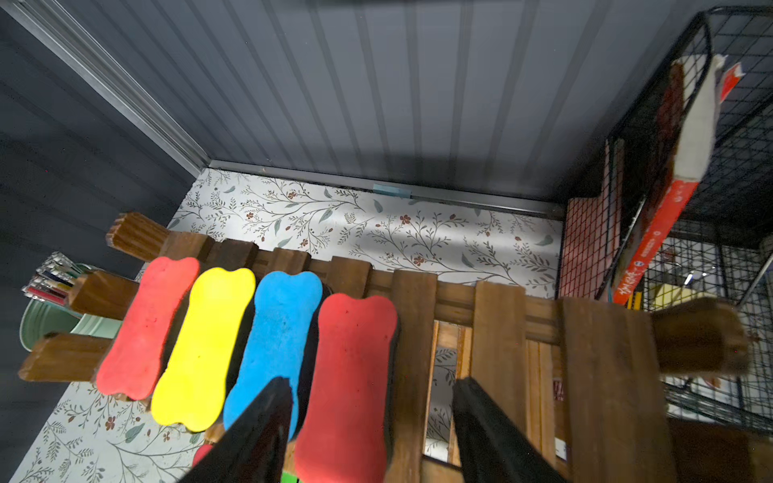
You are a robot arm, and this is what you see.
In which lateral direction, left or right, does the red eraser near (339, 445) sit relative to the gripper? That's left.
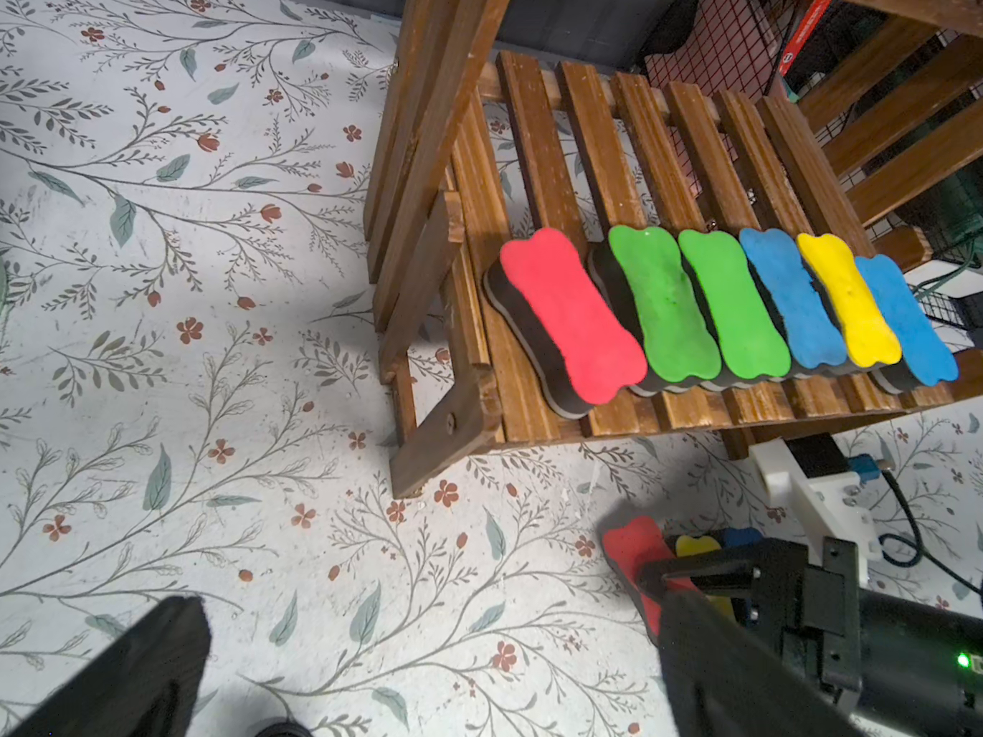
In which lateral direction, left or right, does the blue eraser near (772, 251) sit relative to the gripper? That's right.
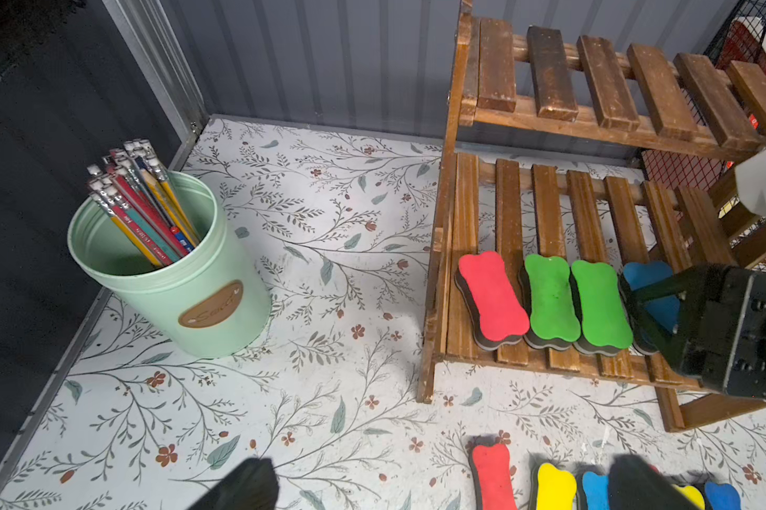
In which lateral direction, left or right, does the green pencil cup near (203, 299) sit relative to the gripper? That's left.
